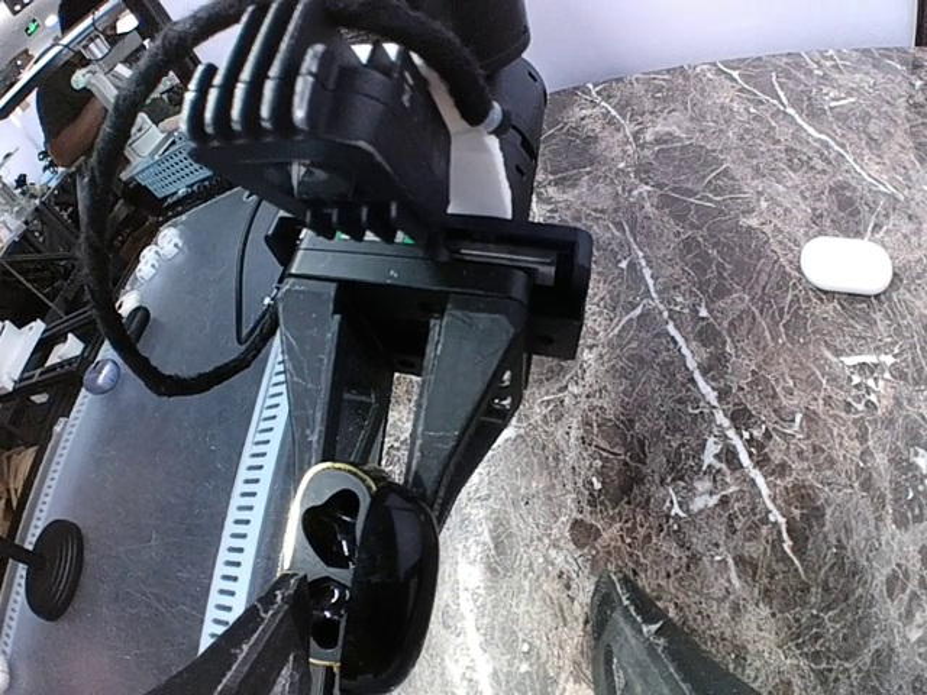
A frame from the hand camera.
estimated depth of the white pebble-like case at [855, 267] ... 24.0 cm.
the white pebble-like case at [855, 267] sideways correction ... Right by 25.7 cm.
Vertical gripper aim correction toward the white pebble-like case at [855, 267] (wrist cam) ... Up.
